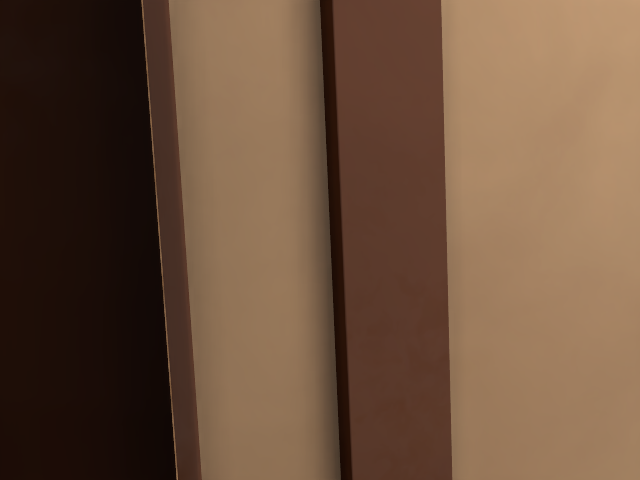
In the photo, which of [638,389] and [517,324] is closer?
[517,324]

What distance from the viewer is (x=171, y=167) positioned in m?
0.200

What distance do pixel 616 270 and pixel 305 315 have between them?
0.431 meters

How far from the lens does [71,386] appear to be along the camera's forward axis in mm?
194

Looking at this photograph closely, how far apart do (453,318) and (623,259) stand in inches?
10.55

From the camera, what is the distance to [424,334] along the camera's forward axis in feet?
1.691

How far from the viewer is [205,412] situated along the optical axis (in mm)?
482

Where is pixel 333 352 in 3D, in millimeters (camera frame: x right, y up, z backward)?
(15, -121, -522)

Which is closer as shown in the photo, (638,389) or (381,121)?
(381,121)

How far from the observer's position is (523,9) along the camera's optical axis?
56.9cm

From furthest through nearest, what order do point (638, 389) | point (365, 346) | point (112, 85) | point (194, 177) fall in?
point (638, 389) > point (365, 346) > point (194, 177) > point (112, 85)

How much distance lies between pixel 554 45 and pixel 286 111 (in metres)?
0.349

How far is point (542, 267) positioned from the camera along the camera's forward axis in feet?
1.979

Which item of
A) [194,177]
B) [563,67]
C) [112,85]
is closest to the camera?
[112,85]

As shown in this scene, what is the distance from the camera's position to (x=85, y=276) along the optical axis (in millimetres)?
193

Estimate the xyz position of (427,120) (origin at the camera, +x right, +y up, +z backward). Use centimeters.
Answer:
(11.1, 12.3, -50.0)

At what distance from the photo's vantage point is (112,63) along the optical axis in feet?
0.626

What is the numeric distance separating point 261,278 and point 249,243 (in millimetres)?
38

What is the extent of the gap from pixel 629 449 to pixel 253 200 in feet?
2.048

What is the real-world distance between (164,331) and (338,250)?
30.0 cm

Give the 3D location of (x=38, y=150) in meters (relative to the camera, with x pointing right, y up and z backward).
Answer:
(-0.107, 0.034, -0.185)

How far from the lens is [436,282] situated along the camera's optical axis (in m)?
0.516

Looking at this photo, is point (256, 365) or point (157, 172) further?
point (256, 365)
